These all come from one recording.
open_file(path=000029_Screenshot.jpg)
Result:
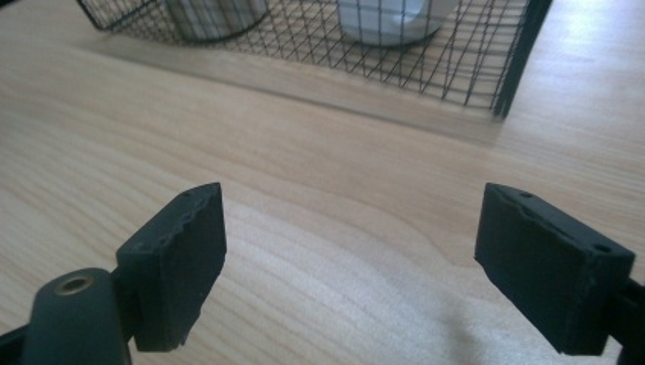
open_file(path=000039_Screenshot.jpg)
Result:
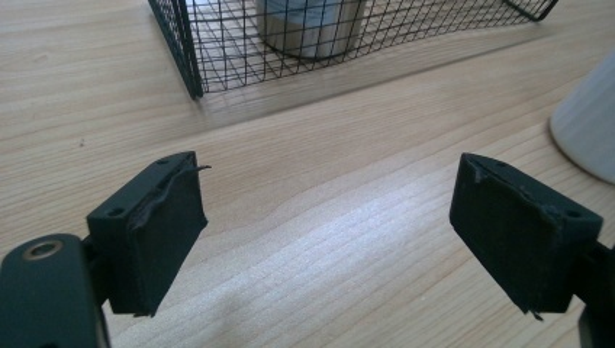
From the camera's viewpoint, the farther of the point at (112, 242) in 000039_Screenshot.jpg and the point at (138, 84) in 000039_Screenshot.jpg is the point at (138, 84) in 000039_Screenshot.jpg.
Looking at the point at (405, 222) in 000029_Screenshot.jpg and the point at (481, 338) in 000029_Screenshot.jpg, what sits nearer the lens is the point at (481, 338) in 000029_Screenshot.jpg.
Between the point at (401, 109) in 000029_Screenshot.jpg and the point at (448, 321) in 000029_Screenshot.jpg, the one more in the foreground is the point at (448, 321) in 000029_Screenshot.jpg.
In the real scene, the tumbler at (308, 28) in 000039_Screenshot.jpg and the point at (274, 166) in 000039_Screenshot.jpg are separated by 0.107 m, point to point.
